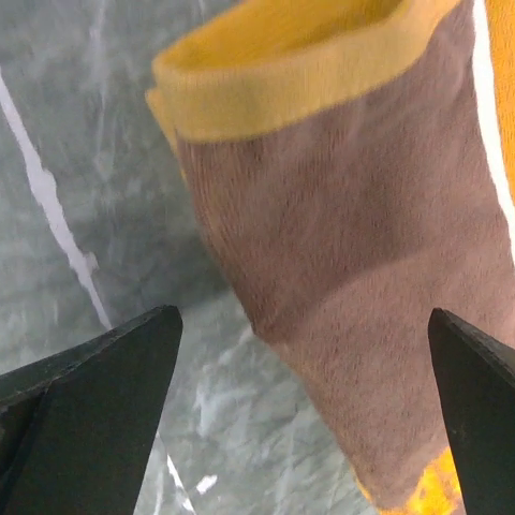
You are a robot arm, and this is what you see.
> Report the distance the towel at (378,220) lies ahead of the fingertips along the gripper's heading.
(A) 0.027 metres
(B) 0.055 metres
A
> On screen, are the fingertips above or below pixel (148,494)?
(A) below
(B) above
B
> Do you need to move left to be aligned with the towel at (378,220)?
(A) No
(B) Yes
A
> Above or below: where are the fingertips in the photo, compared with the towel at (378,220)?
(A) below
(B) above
A
